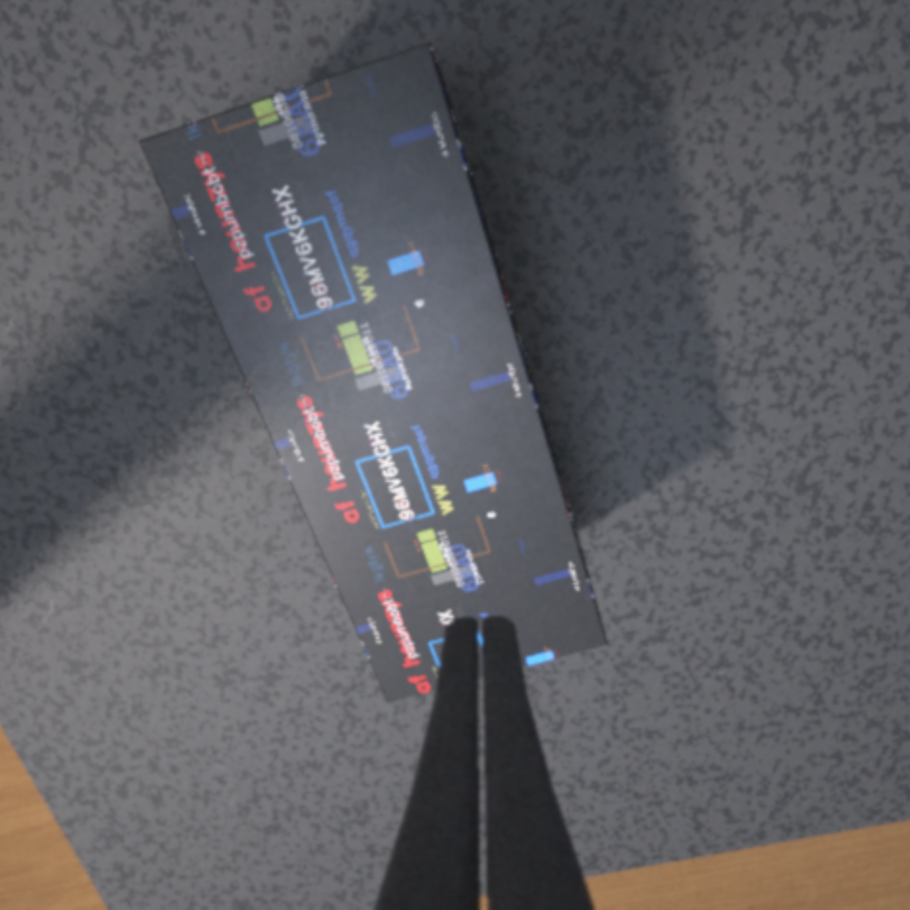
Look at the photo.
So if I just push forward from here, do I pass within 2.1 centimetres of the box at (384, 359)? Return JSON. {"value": false}
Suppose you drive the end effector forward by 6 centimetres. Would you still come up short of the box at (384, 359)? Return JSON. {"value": true}
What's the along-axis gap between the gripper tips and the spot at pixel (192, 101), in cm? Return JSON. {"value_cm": 20.4}
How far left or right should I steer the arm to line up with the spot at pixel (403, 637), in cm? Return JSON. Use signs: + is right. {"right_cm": -2.8}
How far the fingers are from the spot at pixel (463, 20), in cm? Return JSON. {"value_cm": 23.8}
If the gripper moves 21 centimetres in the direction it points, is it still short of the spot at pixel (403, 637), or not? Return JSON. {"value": false}
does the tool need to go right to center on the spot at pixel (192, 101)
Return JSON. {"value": false}
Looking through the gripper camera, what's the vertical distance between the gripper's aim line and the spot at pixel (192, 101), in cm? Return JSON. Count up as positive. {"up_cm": 9.7}
